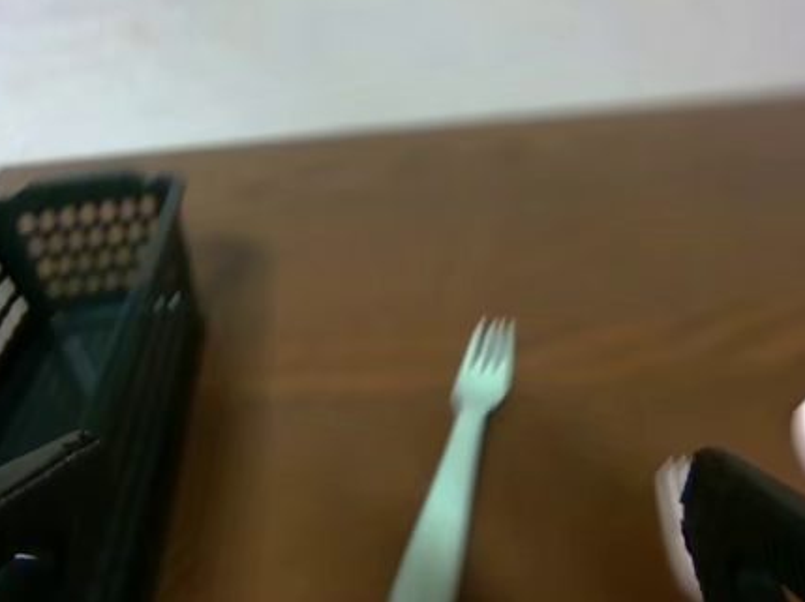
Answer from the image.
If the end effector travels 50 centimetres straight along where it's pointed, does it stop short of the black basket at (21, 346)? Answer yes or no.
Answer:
no
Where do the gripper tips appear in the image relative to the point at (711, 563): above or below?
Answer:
above
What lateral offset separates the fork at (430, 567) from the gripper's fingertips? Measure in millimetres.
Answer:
right: 14
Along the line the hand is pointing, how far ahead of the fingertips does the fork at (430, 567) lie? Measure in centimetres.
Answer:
9.5
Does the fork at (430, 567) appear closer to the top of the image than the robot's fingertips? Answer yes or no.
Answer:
no
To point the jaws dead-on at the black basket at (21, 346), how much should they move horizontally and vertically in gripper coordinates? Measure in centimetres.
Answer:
left: 22.5 / down: 12.4
